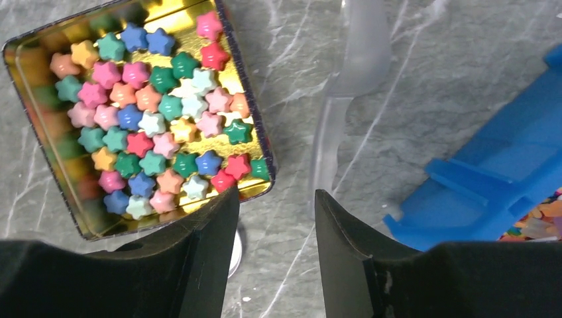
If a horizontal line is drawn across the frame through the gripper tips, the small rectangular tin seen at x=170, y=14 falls above it.
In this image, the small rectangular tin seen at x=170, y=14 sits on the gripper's left.
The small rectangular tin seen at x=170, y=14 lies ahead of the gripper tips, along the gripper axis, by 17.3 cm.
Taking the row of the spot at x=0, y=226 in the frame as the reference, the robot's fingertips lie above it.
